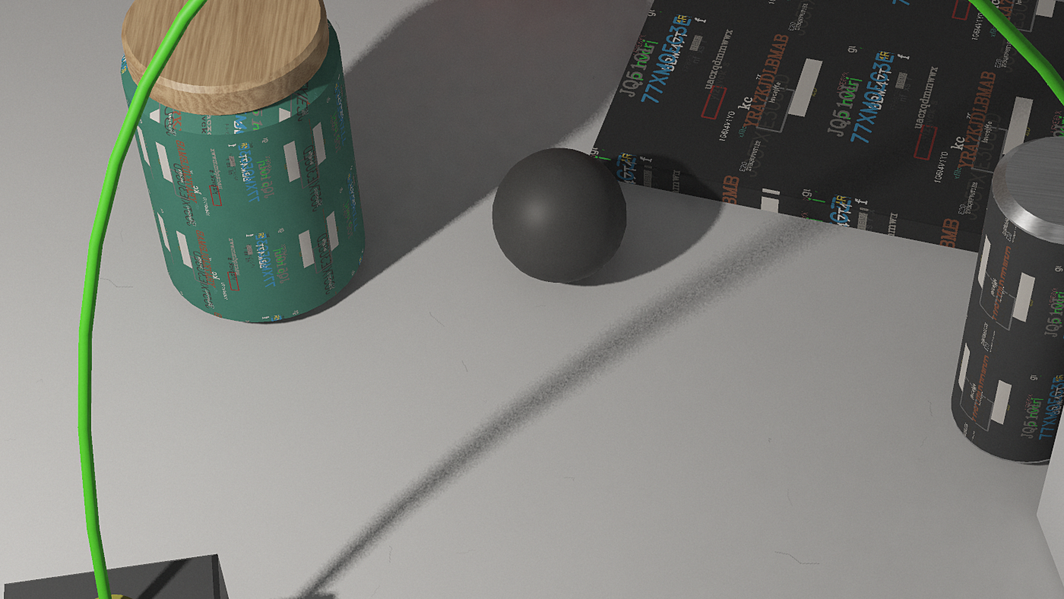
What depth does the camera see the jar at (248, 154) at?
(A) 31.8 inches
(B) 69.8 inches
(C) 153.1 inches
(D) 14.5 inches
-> (A)
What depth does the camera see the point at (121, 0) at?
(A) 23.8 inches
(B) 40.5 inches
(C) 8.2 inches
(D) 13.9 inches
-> (B)
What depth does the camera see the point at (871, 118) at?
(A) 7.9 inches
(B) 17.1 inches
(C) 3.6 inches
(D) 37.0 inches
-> (D)
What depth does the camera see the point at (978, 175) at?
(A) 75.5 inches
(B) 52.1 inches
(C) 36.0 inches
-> (C)
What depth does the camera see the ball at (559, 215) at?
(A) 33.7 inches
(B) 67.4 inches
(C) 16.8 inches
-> (A)
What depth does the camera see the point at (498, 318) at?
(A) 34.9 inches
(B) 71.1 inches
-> (A)
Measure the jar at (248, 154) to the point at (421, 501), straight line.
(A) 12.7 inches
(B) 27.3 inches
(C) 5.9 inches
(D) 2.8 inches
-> (C)
